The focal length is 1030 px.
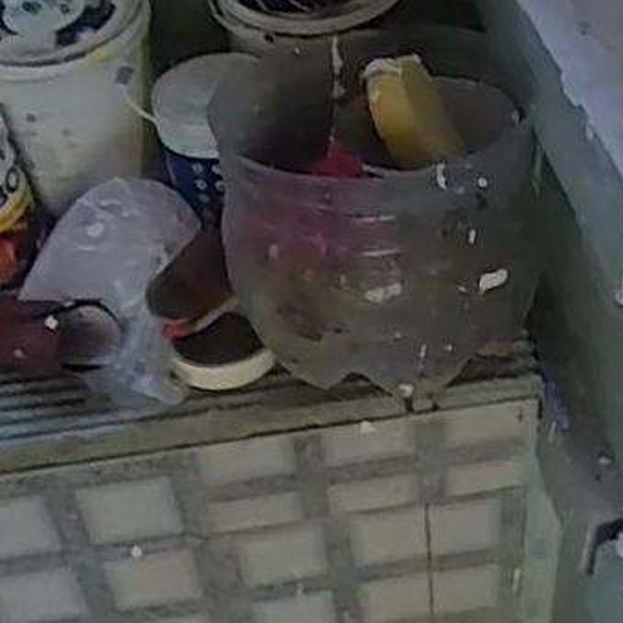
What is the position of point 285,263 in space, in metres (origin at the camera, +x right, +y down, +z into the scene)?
(-0.017, -0.033, 0.712)

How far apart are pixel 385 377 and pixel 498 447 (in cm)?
17.3

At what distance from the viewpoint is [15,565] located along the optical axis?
89.8 centimetres

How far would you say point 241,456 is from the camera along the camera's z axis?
0.834 metres

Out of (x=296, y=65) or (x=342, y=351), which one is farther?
(x=296, y=65)

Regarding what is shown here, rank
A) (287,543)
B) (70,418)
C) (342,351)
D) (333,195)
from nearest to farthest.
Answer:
1. (333,195)
2. (342,351)
3. (70,418)
4. (287,543)

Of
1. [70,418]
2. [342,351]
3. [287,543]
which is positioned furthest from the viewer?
[287,543]

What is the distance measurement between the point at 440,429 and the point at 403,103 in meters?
0.265

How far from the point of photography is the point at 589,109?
0.626 meters

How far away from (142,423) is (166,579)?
0.188 metres

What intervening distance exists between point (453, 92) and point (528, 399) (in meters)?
0.253

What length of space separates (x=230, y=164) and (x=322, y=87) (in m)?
0.163

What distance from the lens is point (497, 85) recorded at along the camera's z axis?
0.771 meters

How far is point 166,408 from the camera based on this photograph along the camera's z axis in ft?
2.688

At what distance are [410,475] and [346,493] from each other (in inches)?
2.22

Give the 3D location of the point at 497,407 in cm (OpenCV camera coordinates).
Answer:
(14.8, 7.6, 82.6)

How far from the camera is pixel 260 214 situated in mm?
700

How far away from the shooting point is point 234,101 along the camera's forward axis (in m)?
0.824

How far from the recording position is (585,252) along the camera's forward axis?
0.791 meters

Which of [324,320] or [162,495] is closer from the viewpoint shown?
[324,320]

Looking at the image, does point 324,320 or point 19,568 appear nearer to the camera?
point 324,320

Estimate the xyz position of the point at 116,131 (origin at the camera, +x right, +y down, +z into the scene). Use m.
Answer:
(-0.170, -0.158, 0.902)

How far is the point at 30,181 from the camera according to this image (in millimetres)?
936
